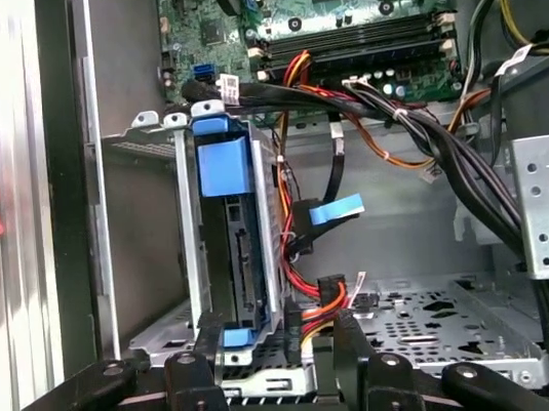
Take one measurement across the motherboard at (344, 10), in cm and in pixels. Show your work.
Real size ≈ 24.6 cm
Endpoints: (159, 11), (454, 10)
Apparent size = sqrt((454 - 159)^2 + (11 - 10)^2) = 295 px
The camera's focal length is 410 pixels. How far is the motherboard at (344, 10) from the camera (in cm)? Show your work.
Depth = focal length * real size / apparent size = 410 * 24.6 / 295 = 34.2 cm
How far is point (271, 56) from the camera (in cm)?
33.6
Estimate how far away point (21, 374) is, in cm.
39.3
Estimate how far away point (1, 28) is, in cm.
41.6
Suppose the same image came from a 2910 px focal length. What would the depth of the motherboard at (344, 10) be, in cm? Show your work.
Depth = focal length * real size / apparent size = 2910 * 24.6 / 295 = 242.7 cm
